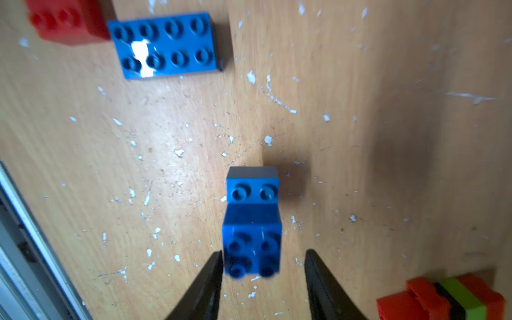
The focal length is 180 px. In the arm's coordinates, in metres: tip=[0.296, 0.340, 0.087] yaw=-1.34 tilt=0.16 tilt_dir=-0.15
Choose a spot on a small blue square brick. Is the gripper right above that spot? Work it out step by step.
Small blue square brick: at (252, 250)
Spot straight below the gripper: (260, 260)
Error right in the picture ≈ -0.005 m
Error up in the picture ≈ 0.006 m
Picture right, in the arm's axes = (cos(yaw), sin(yaw)) = (cos(-1.34), sin(-1.34)) = (0.229, -0.973)
Picture up, in the arm's axes = (-sin(yaw), cos(yaw)) = (0.973, 0.229)
Move = error right × picture right + error up × picture up = -0.005 × (0.229, -0.973) + 0.006 × (0.973, 0.229) = (0.005, 0.006) m
Goal = tip + move = (0.296, 0.340) + (0.005, 0.006) = (0.301, 0.346) m
Distance to move = √(0.005² + 0.006²) = 0.008 m
Lined up (within 0.02 m)? 0.008 < 0.02, so yes
